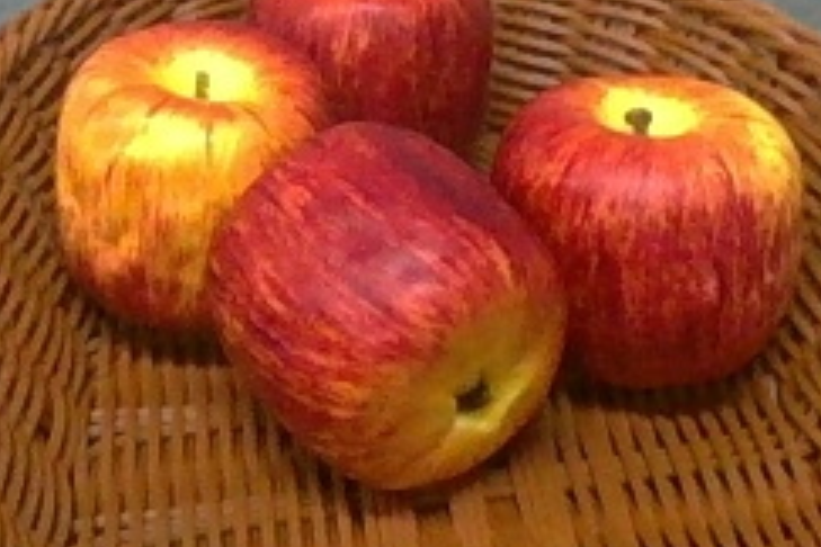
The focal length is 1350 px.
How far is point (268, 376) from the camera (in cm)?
26.9
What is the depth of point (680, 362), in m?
0.29
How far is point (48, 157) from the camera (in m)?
0.34
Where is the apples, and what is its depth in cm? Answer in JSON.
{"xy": [393, 194], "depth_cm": 26.9}
